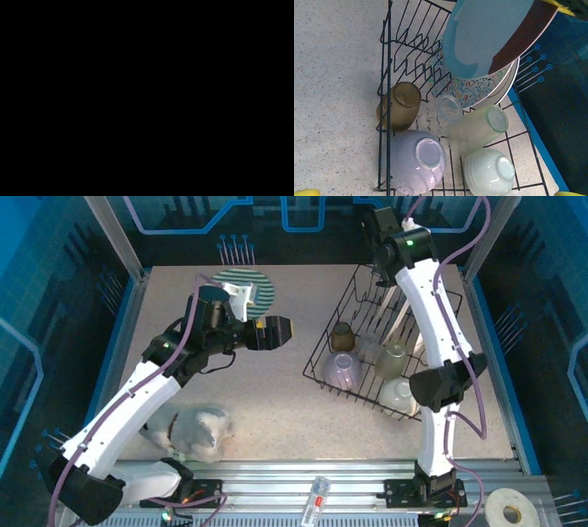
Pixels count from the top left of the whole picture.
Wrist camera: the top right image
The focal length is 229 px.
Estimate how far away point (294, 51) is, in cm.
40.9
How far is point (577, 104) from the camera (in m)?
0.652
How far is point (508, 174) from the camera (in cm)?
44.6
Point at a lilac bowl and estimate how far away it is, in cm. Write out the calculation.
Position in the image: (417, 161)
Opposite edges: (417, 130), (417, 194)
Apparent span = 194 − 130 = 64 px
Physical span ≈ 10.4 cm
Depth = focal length × physical span / apparent span = 229 × 10.4 / 64 = 37.2 cm
